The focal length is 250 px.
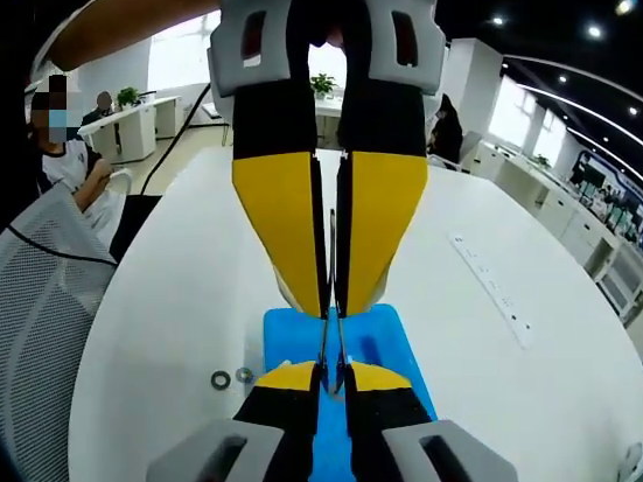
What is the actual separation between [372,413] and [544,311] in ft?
1.527

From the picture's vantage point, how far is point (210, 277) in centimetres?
29.1

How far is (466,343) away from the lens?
25.1cm

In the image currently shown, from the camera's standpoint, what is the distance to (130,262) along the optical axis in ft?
0.932

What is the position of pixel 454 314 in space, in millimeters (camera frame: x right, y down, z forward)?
(180, 99, 290)

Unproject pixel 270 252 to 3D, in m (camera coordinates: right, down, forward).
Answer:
(-0.014, 0.003, 0.066)

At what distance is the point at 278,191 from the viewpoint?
6.2 cm

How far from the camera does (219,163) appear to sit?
0.595 metres

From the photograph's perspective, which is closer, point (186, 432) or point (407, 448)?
point (407, 448)

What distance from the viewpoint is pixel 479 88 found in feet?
9.871

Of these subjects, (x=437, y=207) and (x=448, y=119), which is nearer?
(x=437, y=207)

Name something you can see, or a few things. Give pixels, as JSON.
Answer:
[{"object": "tweezers", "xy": [332, 295]}]

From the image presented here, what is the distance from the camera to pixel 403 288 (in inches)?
12.62

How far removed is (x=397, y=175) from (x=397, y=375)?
2.90 inches

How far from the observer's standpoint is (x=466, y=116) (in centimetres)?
335.2

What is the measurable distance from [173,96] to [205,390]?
480.2 centimetres

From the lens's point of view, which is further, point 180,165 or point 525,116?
point 525,116
